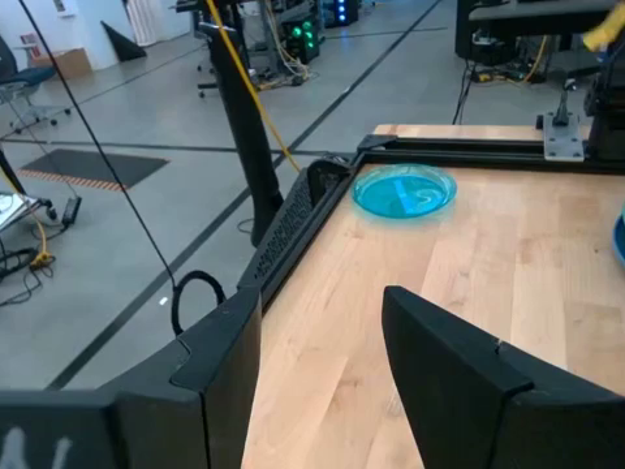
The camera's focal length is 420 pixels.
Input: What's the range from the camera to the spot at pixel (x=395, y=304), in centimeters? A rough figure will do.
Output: 10 cm
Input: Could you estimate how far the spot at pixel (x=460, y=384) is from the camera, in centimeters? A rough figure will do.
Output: 7 cm
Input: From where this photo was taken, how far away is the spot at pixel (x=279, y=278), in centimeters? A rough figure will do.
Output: 53 cm
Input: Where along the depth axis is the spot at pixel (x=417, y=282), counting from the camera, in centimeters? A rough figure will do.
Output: 50 cm
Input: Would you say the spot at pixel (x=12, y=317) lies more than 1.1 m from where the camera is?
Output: Yes
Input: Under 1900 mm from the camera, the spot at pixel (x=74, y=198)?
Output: No
